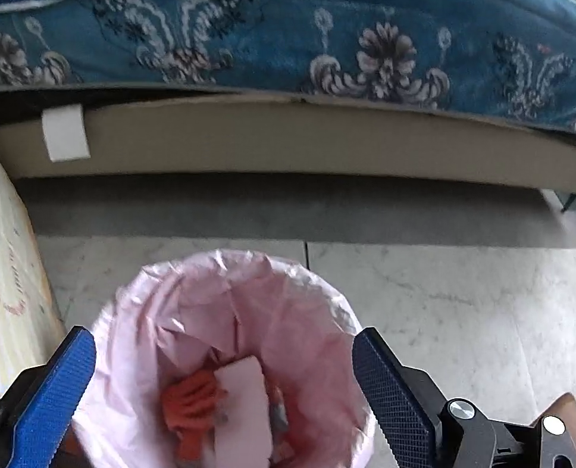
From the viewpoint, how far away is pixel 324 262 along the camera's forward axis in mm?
697

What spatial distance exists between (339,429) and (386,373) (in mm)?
235

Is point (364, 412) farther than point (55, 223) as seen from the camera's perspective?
No

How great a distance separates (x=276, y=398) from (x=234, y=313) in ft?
0.394

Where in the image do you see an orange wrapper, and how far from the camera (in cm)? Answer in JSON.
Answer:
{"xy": [192, 405], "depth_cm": 39.6}

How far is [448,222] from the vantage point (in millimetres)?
803

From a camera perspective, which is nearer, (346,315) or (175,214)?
(346,315)

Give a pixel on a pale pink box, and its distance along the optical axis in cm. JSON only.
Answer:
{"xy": [242, 426], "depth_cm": 38.5}

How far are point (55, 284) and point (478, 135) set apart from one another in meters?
0.848

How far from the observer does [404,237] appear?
2.488ft

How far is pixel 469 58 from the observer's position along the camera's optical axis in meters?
0.463

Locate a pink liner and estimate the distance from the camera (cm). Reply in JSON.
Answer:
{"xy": [313, 307], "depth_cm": 34.2}

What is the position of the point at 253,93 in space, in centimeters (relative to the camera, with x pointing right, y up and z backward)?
(-4.6, 20.9, -51.6)

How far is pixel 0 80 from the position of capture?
1.366 ft

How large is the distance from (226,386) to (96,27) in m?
0.499

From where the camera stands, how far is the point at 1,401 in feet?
0.190

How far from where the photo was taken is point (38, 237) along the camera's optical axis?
65.5 cm

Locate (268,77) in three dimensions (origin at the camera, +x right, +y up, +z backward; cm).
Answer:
(-2.2, 21.9, -48.2)

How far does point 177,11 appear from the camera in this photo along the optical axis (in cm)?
39.4

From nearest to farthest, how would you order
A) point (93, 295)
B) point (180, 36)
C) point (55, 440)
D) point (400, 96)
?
point (55, 440), point (180, 36), point (400, 96), point (93, 295)
